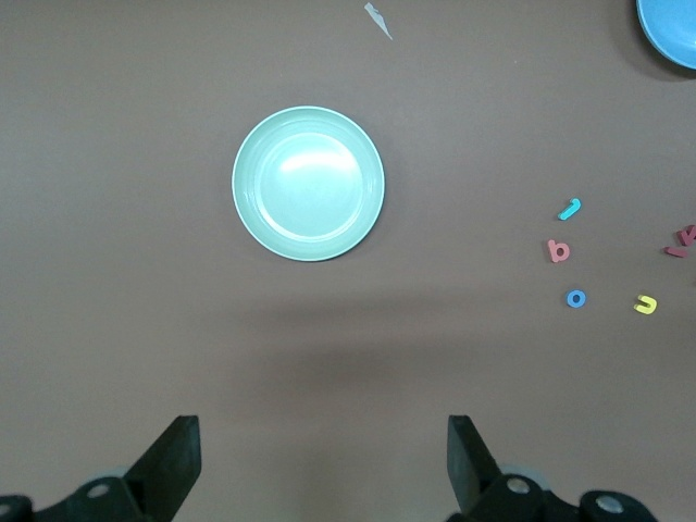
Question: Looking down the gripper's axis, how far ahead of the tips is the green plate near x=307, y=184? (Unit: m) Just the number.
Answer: 0.411

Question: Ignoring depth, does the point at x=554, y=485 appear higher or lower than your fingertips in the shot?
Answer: lower

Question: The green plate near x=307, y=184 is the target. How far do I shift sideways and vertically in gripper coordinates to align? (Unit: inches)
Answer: 1.9 to the left, then 5.3 up

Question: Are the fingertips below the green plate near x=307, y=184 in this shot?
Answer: yes

